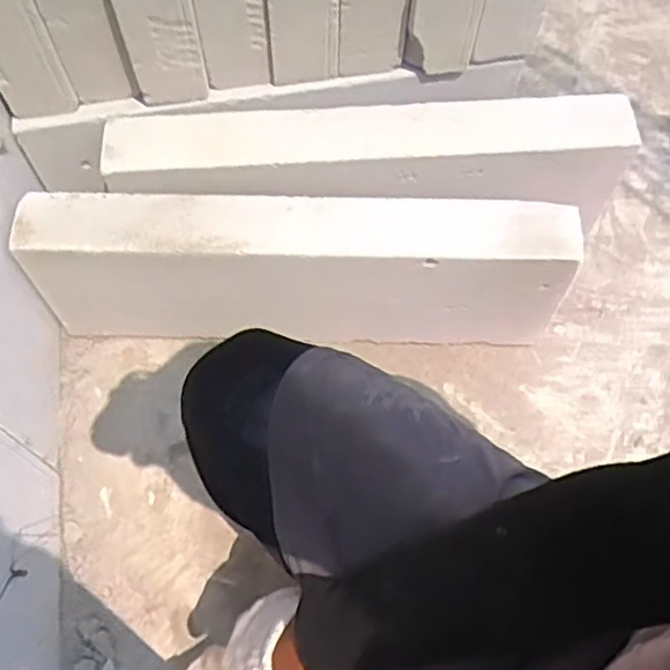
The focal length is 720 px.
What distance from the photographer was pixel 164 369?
879 mm

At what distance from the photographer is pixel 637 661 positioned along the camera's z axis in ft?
1.101

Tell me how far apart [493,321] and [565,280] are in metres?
0.117

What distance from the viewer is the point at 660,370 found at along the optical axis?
910mm

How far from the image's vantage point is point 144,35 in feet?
2.334

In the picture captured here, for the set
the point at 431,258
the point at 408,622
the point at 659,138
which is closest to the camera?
the point at 408,622

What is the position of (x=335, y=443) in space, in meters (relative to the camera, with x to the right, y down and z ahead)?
(0.000, 0.081, 0.542)

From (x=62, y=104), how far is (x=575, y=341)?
666 millimetres

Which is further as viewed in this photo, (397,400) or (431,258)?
(431,258)

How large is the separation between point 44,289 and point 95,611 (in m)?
0.354

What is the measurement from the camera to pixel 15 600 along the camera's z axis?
647 mm

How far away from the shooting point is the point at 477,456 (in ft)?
1.770

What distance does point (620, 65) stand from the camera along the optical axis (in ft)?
3.592

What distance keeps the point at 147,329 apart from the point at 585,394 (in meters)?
0.540

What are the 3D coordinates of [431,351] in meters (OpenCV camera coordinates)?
(0.120, 0.021, 0.906)

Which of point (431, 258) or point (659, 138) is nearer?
point (431, 258)

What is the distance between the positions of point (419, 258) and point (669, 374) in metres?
0.392

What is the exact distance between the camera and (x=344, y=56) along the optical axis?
2.559 ft

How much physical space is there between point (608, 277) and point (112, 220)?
62.0cm

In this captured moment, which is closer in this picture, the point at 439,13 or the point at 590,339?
the point at 439,13

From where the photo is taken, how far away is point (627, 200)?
989mm

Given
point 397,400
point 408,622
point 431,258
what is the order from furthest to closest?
point 431,258 > point 397,400 > point 408,622

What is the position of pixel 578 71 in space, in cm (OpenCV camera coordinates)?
(36.1, -39.2, 109.2)
